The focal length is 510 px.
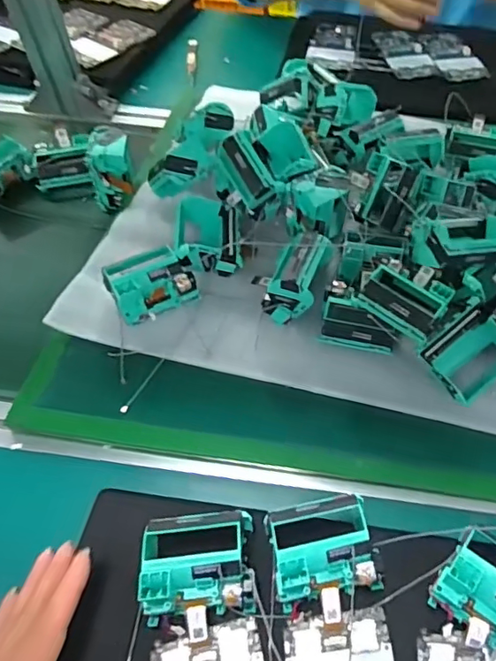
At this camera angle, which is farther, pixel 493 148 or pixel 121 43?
pixel 121 43

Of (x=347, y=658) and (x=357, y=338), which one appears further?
(x=357, y=338)

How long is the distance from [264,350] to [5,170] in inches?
14.62

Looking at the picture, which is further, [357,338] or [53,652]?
[357,338]

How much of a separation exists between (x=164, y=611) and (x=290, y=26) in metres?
0.83

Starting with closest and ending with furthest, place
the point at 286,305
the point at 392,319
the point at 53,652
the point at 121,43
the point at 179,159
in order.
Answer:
1. the point at 53,652
2. the point at 392,319
3. the point at 286,305
4. the point at 179,159
5. the point at 121,43

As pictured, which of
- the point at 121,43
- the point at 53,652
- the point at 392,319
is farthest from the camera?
the point at 121,43

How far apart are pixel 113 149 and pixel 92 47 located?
271mm

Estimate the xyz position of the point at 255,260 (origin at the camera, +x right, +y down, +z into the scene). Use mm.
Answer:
(13, -67, 499)

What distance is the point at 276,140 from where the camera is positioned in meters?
0.55

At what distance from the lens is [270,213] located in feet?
1.70

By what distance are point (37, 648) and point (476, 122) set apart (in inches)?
25.32

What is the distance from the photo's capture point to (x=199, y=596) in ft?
1.08

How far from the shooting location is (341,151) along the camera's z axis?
57.5 centimetres

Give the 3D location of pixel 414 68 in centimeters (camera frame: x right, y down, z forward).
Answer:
(24.2, -37.1, 71.0)

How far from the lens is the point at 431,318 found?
380 mm

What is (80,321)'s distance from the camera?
1.591ft

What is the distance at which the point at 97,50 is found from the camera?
74.5 cm

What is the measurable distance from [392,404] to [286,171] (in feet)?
0.79

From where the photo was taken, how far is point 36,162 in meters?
0.62

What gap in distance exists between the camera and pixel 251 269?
0.50 metres

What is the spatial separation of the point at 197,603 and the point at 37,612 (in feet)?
0.32

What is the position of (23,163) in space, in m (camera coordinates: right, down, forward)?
(-0.242, -0.186, 0.624)
